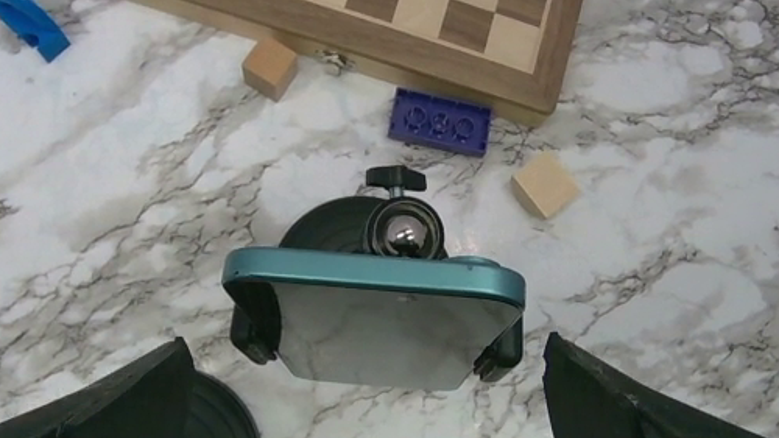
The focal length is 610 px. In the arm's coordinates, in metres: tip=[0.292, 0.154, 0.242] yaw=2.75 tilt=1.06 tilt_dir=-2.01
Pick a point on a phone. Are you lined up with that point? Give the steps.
Phone: pixel (376, 310)
Spot straight below the gripper: (356, 372)
Offset right in the picture ≈ 0.003 m
Offset up in the picture ≈ 0.013 m
Picture right, in the arm's axes = (cos(yaw), sin(yaw)) = (cos(2.75), sin(2.75)) = (-0.924, 0.382)
Picture up, in the arm's axes = (-sin(yaw), cos(yaw)) = (-0.382, -0.924)
Move = offset right × picture right + offset up × picture up = 0.003 × (-0.924, 0.382) + 0.013 × (-0.382, -0.924) = (-0.008, -0.011) m
New position = tip + move = (0.292, 0.154) + (-0.008, -0.011) = (0.284, 0.143) m
Length of the move = √((-0.008)² + (-0.011)²) = 0.014 m
Lined up (within 0.02 m)? 0.014 < 0.02, so yes
